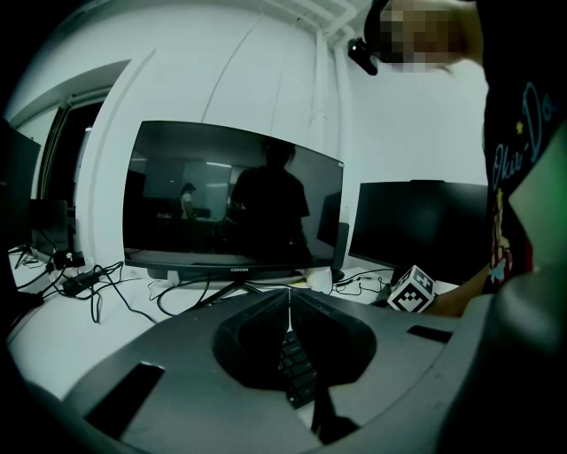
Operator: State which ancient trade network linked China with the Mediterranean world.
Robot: The Silk Road linked China with the Mediterranean world.
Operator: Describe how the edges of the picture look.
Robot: The corners are dark and straight lines look bent, as with a fisheye lens.
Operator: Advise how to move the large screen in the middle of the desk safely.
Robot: unplug it, then lift with both hands by the frame
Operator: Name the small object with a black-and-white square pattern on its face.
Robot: a cube with a fiducial marker
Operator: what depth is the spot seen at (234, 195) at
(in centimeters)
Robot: 30.1
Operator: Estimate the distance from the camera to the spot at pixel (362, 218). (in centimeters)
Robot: 51.6
